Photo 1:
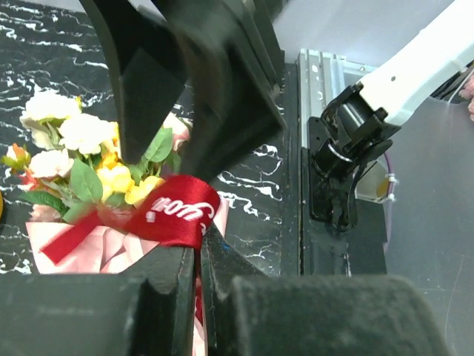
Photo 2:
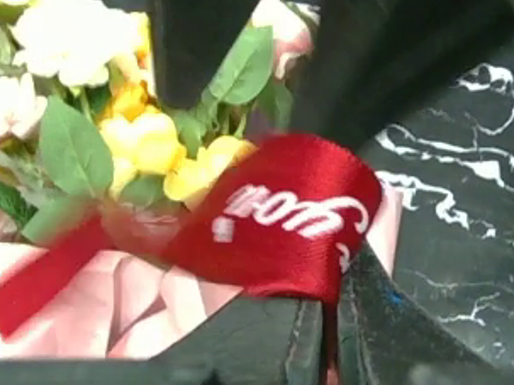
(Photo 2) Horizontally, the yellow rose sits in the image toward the left.
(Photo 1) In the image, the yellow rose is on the left.
